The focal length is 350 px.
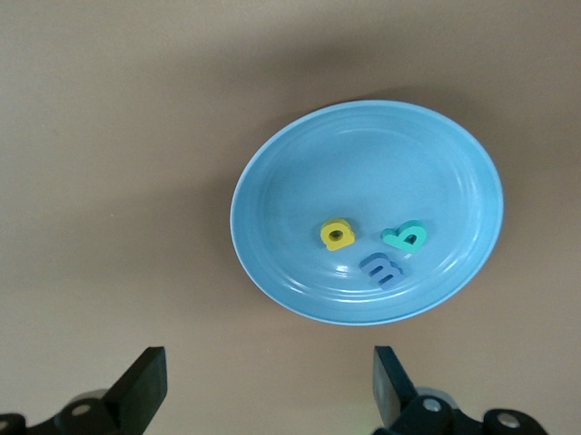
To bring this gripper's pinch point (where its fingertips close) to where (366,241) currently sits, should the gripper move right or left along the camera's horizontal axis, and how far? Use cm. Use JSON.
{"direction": "right", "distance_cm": 7.0}

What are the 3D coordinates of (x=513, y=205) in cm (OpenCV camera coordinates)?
(17.0, -1.3, 27.0)

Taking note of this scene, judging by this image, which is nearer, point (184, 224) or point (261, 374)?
point (184, 224)

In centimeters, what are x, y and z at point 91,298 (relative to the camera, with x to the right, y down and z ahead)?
(-20.1, 7.7, 34.8)

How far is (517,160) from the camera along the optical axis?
9.88 inches

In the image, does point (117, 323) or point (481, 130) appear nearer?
point (481, 130)

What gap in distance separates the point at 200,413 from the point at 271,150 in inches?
15.02

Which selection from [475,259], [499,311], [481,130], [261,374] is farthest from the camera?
[261,374]

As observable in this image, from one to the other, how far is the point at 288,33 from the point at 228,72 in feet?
0.150

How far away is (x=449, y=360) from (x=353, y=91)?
0.301 m

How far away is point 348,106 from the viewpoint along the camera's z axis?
21.2 cm

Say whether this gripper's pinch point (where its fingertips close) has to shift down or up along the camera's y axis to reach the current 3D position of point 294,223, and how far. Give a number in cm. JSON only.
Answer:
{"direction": "up", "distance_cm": 6.1}

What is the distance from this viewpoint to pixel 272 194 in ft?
0.872

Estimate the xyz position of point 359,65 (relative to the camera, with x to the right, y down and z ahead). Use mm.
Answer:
(42, -99, 222)

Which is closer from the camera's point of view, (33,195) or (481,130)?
(481,130)

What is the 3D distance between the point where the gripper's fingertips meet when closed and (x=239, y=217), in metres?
0.121

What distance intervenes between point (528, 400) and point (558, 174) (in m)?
0.294

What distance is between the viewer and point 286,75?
22.8cm

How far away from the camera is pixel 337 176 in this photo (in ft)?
0.851

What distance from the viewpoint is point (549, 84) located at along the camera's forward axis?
8.78 inches

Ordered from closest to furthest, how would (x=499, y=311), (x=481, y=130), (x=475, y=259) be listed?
(x=481, y=130), (x=475, y=259), (x=499, y=311)

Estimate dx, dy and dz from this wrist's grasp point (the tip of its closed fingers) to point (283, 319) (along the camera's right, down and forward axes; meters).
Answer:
(0.001, 0.036, 0.187)

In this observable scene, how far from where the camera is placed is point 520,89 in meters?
0.225

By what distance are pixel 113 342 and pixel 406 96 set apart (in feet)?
1.243

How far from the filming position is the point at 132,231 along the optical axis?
0.301 meters

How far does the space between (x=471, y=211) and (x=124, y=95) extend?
0.262 meters

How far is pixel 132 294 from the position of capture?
34.3cm
